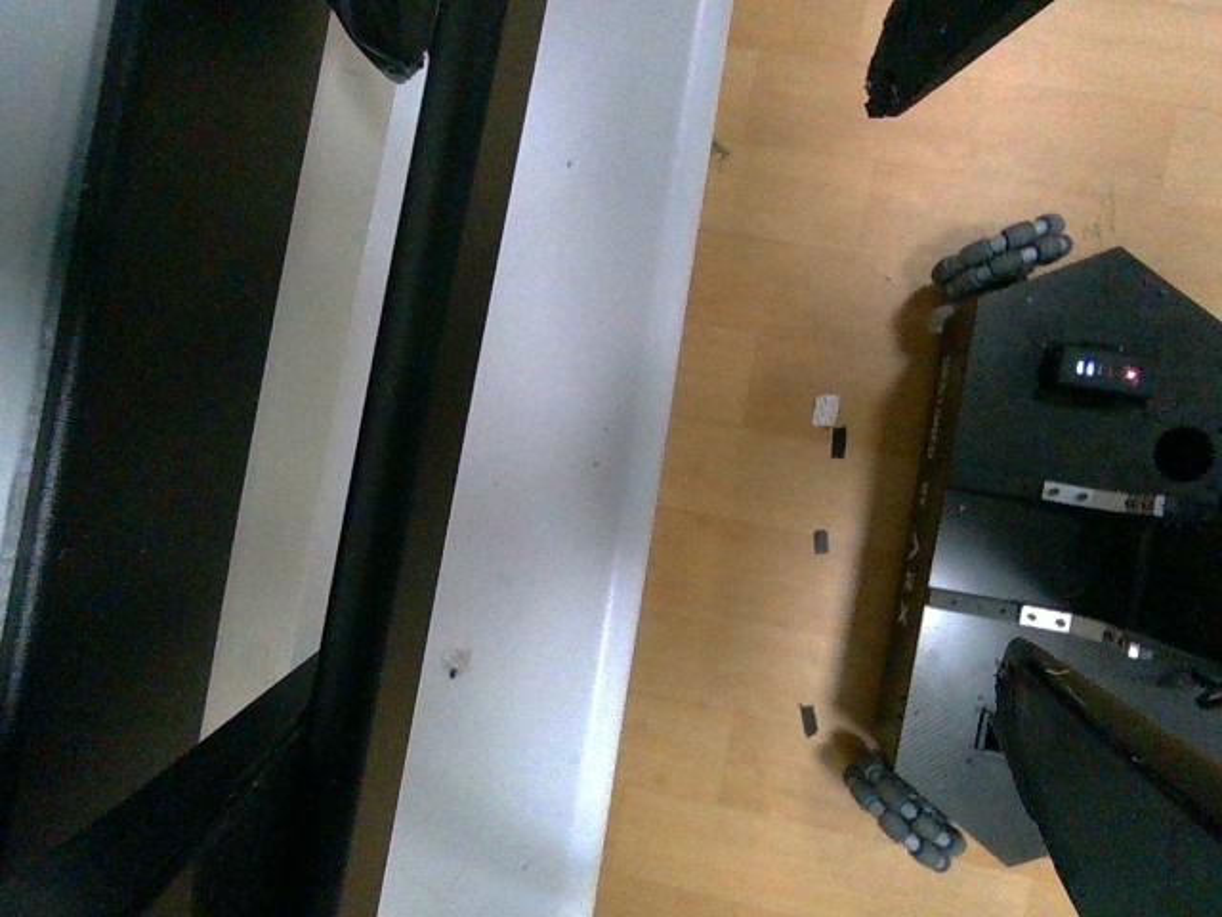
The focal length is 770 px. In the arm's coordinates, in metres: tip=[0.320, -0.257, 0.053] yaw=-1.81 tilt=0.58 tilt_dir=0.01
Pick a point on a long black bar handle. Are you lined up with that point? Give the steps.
Long black bar handle: pixel (407, 497)
Where the gripper would land: (718, 513)
Gap right in the picture: about -0.025 m
Gap up in the picture: about 0.017 m
Picture right, in the arm's axes = (cos(yaw), sin(yaw)) = (cos(-1.81), sin(-1.81)) = (-0.237, -0.972)
Picture up, in the arm's axes = (-sin(yaw), cos(yaw)) = (0.972, -0.237)
Move = gap right * picture right + gap up * picture up = -0.025 * (-0.237, -0.972) + 0.017 * (0.972, -0.237) = (0.022, 0.020) m
Goal = tip + move = (0.320, -0.257) + (0.022, 0.020) = (0.342, -0.237) m
Length of the move = sqrt(0.022^2 + 0.020^2) = 0.030 m
Lined up (within 0.02 m)? 0.030 >= 0.02, so no
